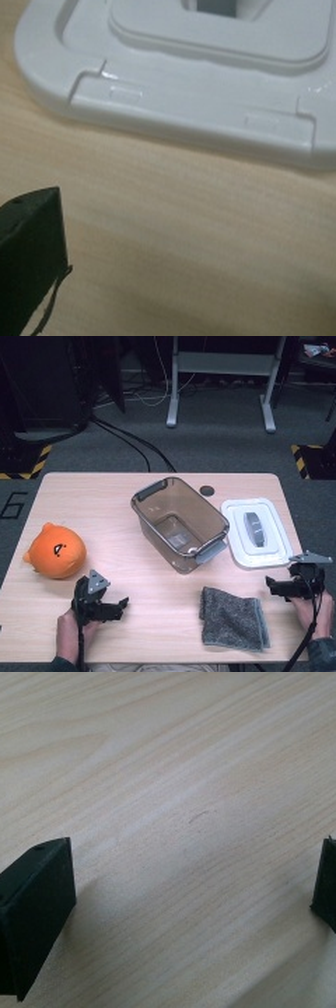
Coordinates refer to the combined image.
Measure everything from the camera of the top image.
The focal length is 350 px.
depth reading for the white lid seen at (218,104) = 5.3 inches
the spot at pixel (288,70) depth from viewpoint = 5.6 inches
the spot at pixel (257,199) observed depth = 5.0 inches
